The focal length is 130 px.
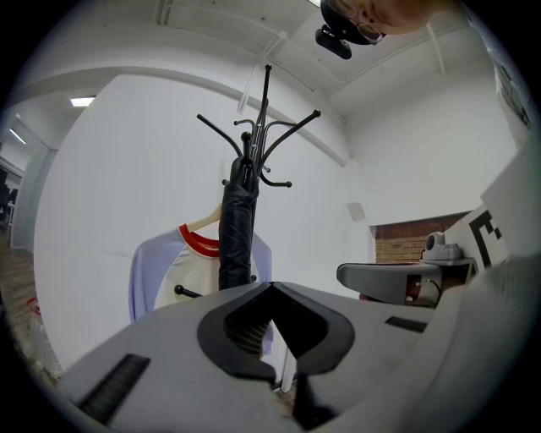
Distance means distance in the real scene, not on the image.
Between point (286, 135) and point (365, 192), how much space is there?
4.771ft

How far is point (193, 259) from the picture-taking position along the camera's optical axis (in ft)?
0.85

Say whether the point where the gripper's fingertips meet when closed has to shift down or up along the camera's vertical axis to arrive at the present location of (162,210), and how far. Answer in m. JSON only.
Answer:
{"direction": "up", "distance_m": 0.080}

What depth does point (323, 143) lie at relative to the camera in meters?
1.16

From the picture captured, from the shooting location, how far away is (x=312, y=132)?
1.09m

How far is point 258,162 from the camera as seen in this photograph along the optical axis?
0.34 meters

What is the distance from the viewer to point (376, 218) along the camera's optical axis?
1153 millimetres

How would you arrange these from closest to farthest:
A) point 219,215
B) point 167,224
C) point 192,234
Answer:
point 192,234, point 219,215, point 167,224

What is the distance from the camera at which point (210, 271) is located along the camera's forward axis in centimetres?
28.6

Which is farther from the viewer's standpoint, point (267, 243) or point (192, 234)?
point (267, 243)

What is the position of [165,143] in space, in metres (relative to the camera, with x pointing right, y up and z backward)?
(-0.536, 0.370, -0.481)

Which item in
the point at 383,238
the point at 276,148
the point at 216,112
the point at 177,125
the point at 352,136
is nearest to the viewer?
the point at 177,125

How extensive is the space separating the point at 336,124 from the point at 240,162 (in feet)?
6.70

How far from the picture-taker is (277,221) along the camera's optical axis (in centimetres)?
76.7

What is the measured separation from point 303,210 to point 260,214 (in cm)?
35.6

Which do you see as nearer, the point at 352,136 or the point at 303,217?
the point at 303,217

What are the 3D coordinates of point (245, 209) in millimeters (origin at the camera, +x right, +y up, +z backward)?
(-51, 14, -249)

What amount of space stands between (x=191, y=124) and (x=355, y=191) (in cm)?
164.1

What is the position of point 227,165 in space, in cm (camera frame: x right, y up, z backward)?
(-23.6, 27.8, -64.5)

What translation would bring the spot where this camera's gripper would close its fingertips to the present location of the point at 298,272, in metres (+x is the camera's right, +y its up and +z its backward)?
(0.171, -0.316, -0.674)

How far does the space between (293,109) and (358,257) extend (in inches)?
65.61

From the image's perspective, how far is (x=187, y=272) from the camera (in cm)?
24.2

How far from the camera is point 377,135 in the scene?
122.4 cm

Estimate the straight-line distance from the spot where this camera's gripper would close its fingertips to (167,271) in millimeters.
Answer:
248

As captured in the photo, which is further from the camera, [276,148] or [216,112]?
[276,148]

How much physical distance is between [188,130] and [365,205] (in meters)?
1.73

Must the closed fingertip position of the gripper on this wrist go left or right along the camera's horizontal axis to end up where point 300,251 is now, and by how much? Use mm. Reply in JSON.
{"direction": "right", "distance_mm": 186}
